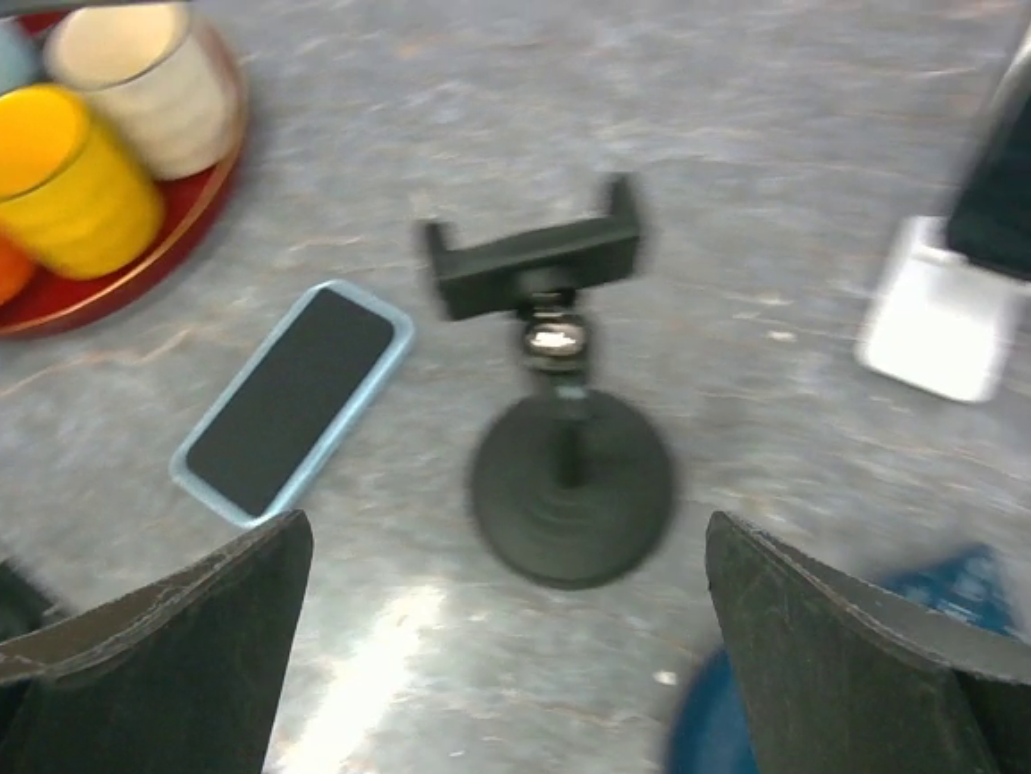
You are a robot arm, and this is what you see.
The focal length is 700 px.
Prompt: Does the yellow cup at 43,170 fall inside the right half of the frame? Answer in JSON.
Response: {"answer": "no"}

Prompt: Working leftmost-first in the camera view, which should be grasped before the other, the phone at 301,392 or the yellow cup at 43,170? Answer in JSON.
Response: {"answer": "the yellow cup"}

